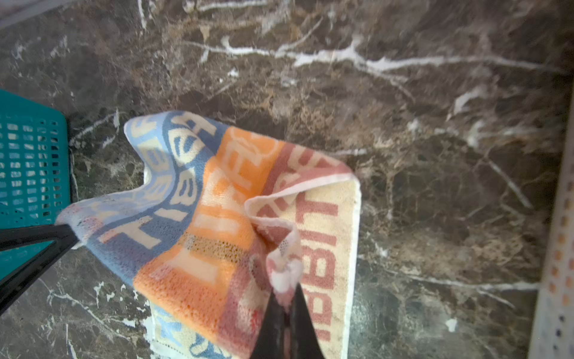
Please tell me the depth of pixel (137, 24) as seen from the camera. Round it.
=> 10 inches or so.
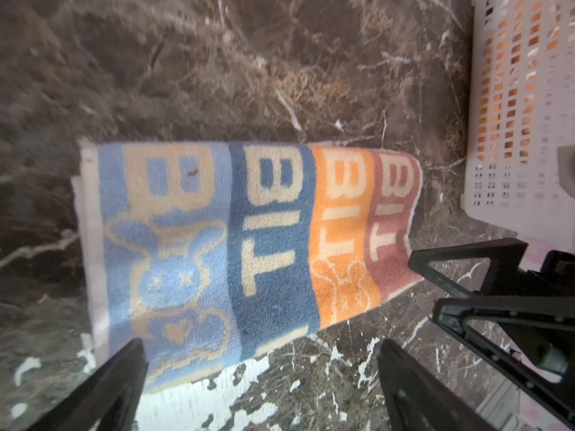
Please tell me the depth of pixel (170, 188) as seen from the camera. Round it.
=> 4 inches or so.
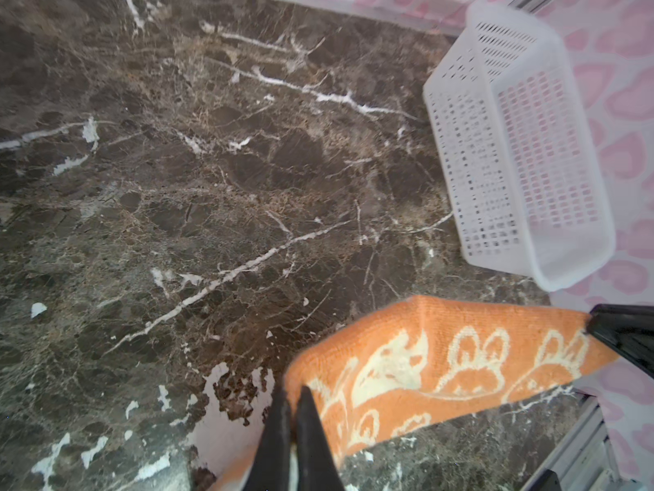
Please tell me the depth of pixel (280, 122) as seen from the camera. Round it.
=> 13 inches or so.
